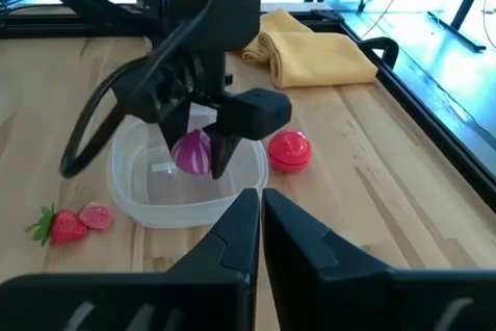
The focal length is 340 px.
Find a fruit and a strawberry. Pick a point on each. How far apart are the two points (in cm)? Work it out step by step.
Fruit: at (96, 212), depth ≈ 35.5 cm
Strawberry: at (59, 226), depth ≈ 33.3 cm
Offset in the image plane ≈ 2.9 cm
Depth offset = 35.5 - 33.3 = 2.2 cm
Straight-line distance = sqrt(offset in the image plane^2 + depth offset^2) = sqrt(2.9^2 + 2.2^2) = 3.6 cm
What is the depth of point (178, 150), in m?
0.334
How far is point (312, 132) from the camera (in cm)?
49.5
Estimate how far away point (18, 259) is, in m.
0.324
